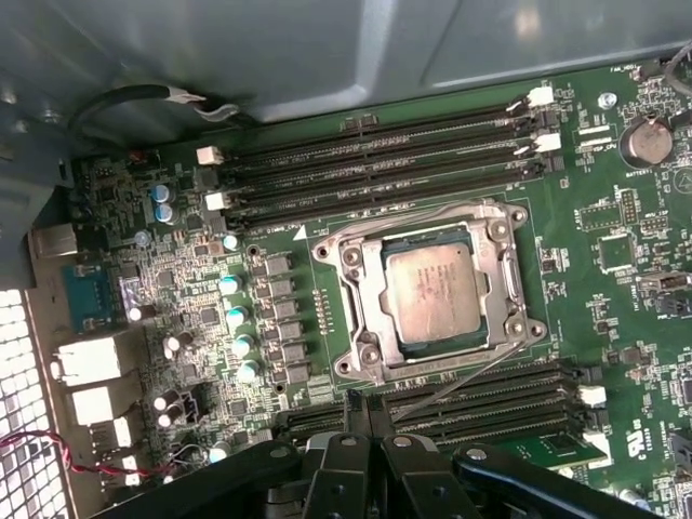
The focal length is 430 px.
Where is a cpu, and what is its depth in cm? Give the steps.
Pixel: (436, 291)
Edges: (421, 247), (443, 339)
Span in the image = √((443 − 421)² + (339 − 247)²) = 95 px
True span ≈ 4.4 cm
Depth = focal length × true span / span in the image = 430 × 4.4 / 95 = 19.9 cm
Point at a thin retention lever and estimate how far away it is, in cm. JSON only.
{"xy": [450, 389], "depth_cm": 20.6}
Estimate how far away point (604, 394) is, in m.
0.211
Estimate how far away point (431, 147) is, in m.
0.202
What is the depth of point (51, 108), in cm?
14.5
